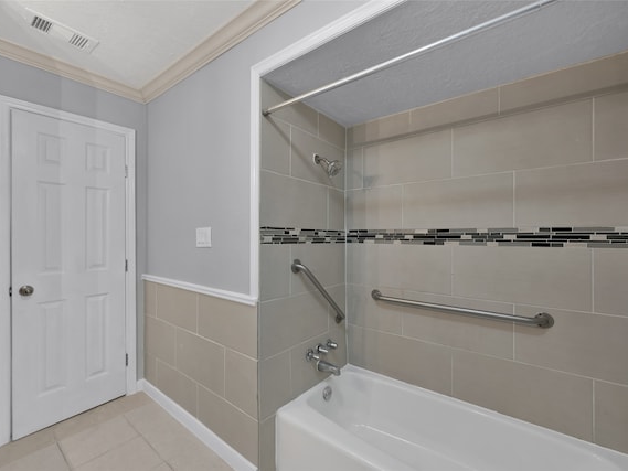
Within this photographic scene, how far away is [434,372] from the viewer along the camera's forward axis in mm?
1665

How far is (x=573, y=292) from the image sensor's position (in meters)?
1.29

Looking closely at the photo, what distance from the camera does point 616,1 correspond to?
96 cm

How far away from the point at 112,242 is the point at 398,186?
80.6 inches

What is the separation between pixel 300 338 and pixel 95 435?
140 cm

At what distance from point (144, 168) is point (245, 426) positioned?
1.96 metres

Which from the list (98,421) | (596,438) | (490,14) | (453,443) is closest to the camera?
(490,14)

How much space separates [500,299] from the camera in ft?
4.80

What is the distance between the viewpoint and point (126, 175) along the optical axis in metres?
2.19

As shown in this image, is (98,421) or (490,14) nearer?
(490,14)

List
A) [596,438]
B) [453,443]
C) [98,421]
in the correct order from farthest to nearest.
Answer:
[98,421]
[453,443]
[596,438]

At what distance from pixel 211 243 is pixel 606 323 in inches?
77.1

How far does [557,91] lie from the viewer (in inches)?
52.2

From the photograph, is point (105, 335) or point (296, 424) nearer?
point (296, 424)

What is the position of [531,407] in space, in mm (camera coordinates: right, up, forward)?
(1058, -837, 1393)

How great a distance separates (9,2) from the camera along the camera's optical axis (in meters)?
1.39

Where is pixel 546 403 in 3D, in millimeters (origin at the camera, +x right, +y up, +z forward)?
(1104, -794, 1356)

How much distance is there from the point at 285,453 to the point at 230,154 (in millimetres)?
1588

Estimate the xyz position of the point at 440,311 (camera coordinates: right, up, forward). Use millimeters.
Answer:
(718, -430, 1628)

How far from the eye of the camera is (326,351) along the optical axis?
1.72 meters

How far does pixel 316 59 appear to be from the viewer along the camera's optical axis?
1321mm

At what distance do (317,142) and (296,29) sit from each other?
608mm

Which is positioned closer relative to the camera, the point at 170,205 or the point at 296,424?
the point at 296,424
